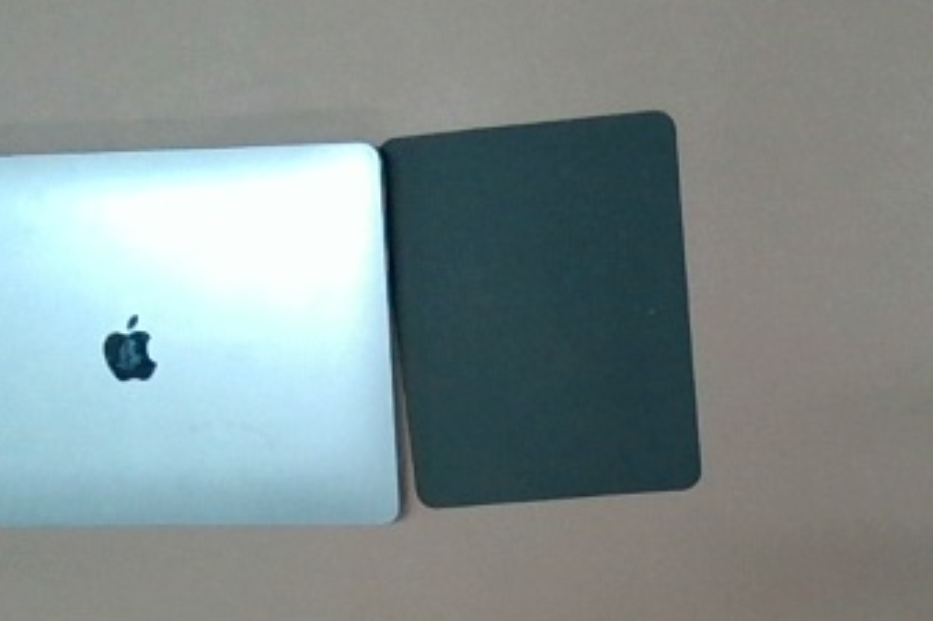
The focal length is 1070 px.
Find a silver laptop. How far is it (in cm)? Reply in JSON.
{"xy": [128, 338], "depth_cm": 60.1}
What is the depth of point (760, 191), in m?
0.579
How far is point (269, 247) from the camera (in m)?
0.586
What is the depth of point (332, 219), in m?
0.582
